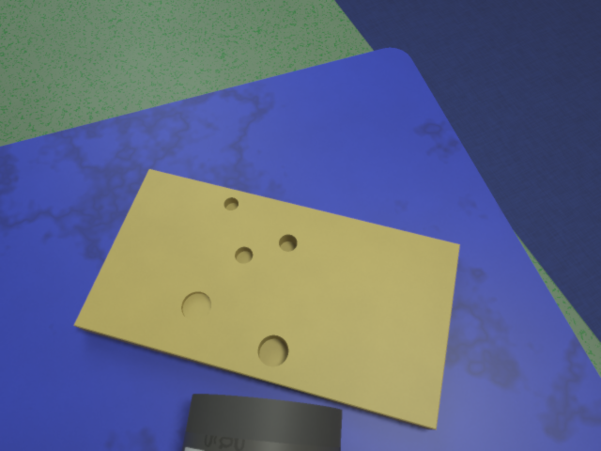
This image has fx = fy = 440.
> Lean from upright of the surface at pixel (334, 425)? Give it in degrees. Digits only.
26
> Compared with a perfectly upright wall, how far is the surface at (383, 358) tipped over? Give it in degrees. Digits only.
90
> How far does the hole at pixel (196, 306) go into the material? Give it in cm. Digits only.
0.3
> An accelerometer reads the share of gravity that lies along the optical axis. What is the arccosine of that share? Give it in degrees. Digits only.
25
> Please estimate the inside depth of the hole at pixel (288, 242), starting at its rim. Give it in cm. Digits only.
1.1
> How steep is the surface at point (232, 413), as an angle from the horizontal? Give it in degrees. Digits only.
20
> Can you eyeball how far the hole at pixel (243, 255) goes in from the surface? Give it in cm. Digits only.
0.7
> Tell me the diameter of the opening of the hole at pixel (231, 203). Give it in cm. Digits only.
0.9
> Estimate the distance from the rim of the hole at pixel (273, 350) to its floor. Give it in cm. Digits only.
1.1
